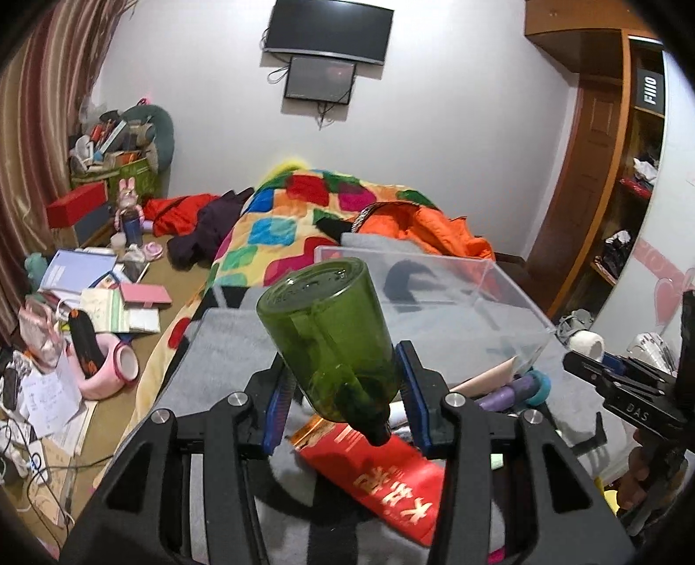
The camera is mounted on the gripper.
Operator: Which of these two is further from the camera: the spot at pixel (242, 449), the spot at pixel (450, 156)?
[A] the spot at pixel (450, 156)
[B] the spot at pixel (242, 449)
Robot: A
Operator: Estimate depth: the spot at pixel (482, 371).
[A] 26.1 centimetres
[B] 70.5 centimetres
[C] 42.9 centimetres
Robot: A
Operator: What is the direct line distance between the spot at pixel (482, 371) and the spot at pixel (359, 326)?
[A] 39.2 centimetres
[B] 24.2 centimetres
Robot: B
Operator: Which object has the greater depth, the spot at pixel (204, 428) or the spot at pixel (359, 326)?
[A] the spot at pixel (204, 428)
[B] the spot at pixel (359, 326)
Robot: B
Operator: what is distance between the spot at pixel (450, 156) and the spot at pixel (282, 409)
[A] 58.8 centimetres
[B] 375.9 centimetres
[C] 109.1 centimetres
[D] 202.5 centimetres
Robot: D
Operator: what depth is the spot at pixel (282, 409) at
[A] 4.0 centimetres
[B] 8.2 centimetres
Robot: B
